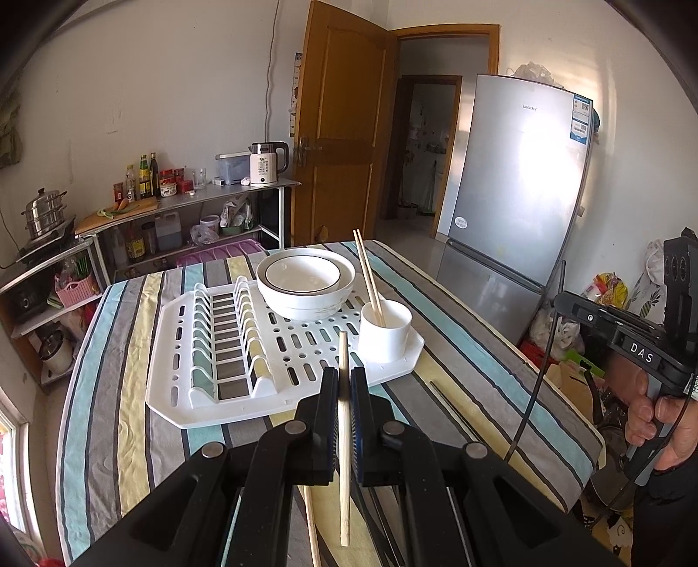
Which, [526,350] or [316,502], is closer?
[316,502]

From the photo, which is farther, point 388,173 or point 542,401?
point 388,173

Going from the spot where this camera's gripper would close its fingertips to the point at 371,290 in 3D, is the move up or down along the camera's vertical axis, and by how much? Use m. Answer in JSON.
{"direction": "up", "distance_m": 0.056}

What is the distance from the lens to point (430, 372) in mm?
368

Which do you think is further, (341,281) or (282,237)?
(282,237)

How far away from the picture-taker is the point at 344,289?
0.388 meters

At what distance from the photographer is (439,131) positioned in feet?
10.070

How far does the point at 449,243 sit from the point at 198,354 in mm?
1074

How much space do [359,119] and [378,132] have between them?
0.703ft

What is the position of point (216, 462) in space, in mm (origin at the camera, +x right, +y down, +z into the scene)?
(-37, 45, 61)

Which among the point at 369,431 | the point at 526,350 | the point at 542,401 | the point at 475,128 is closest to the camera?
the point at 369,431

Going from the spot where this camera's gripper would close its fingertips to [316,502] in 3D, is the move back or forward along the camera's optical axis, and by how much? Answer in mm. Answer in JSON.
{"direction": "forward", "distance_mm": 78}

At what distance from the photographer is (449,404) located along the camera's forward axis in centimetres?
31.9

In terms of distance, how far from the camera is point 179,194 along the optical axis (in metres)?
1.186

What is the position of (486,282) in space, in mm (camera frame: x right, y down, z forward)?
(588, -95, 1010)

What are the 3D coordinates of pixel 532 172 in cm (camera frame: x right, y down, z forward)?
(67.1, -47.8, 70.1)

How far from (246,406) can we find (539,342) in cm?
123.6

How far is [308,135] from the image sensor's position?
1324 mm

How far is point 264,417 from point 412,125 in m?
3.933

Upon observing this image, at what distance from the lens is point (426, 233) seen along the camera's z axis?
10.387 ft

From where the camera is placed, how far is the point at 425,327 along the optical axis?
0.456 meters

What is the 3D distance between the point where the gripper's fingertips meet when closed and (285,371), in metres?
0.230

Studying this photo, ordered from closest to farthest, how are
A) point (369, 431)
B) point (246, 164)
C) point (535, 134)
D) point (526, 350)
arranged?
point (369, 431), point (535, 134), point (526, 350), point (246, 164)

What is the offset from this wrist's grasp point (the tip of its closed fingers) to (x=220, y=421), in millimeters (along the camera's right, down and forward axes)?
(-140, 95, 126)

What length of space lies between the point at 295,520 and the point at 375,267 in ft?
1.749

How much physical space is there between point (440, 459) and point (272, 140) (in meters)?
1.946

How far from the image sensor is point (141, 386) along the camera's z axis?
281 mm
